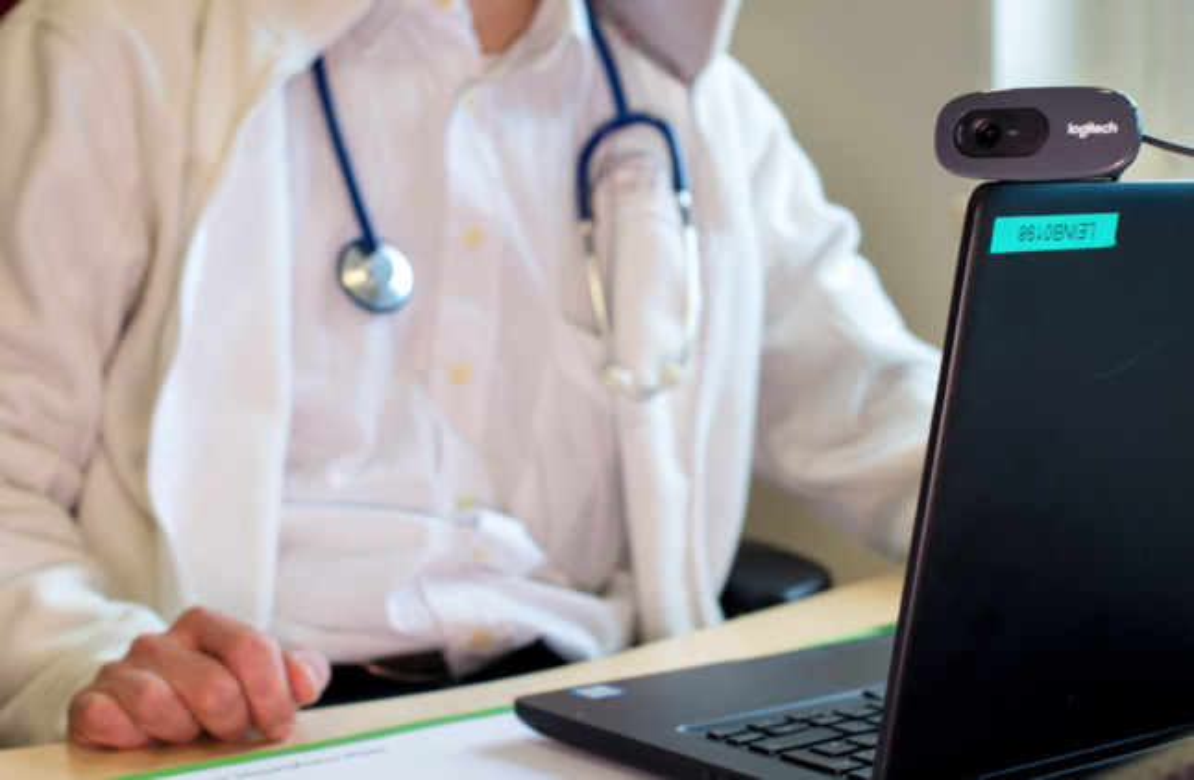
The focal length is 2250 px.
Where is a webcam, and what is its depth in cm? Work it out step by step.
Position in the image: (1039, 134)
Edges: (936, 137), (1139, 132)
Size in the image = √((1139 − 936)² + (137 − 132)²) = 203 px
True size ≈ 7.0 cm
Distance from the camera = focal length × true size / size in the image = 2250 × 7.0 / 203 = 77.6 cm
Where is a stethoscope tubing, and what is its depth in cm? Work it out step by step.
Position in the image: (344, 158)
Edges: (315, 61), (372, 252)
Size in the image = √((372 − 315)² + (252 − 61)²) = 199 px
True size ≈ 11.4 cm
Distance from the camera = focal length × true size / size in the image = 2250 × 11.4 / 199 = 128.9 cm
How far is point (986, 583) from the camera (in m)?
0.79
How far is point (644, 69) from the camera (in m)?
1.43
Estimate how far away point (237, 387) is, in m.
1.24
